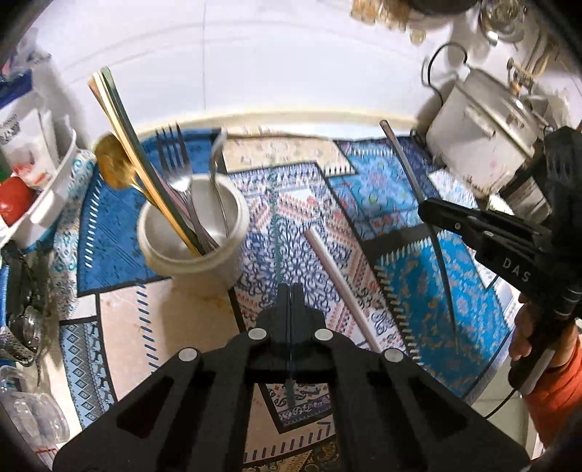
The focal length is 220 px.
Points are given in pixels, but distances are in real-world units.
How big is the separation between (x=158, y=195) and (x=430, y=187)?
17.60 inches

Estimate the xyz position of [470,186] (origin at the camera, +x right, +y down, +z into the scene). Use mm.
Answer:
(404, -108, 377)

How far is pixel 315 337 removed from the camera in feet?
0.261

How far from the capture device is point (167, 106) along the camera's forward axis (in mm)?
273

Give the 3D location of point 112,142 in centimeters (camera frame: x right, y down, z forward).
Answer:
(-13.3, -6.8, 11.6)

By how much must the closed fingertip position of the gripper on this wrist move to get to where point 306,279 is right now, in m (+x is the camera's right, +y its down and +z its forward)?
(0.017, 0.017, 0.120)

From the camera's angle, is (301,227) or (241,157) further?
(241,157)

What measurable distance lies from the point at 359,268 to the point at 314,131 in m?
0.264

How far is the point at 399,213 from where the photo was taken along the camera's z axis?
33.1 cm

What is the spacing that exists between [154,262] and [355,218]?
259mm

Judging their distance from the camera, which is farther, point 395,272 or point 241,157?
point 241,157

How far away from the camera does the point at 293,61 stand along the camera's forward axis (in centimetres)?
28.2

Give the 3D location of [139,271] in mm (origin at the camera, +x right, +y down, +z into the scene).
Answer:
(-178, 44, 215)

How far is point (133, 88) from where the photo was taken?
0.216 meters

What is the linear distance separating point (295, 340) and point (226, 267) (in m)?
0.112

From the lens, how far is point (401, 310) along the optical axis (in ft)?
0.813

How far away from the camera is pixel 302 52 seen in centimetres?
27.0

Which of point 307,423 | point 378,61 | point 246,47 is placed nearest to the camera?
point 307,423

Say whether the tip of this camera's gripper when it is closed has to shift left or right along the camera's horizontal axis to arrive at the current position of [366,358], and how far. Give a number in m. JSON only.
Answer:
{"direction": "right", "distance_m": 0.027}

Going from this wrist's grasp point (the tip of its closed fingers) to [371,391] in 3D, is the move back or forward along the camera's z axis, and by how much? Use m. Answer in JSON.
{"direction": "back", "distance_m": 0.079}

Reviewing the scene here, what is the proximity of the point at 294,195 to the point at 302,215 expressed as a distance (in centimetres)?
3.3

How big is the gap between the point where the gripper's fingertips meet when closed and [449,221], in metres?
0.125

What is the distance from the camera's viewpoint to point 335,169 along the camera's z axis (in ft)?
1.168

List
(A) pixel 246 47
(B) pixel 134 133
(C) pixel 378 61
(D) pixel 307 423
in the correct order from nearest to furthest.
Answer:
(B) pixel 134 133 < (D) pixel 307 423 < (A) pixel 246 47 < (C) pixel 378 61

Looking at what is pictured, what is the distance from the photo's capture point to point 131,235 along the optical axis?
234 mm

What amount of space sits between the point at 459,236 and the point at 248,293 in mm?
386

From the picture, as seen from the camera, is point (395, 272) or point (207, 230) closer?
point (207, 230)
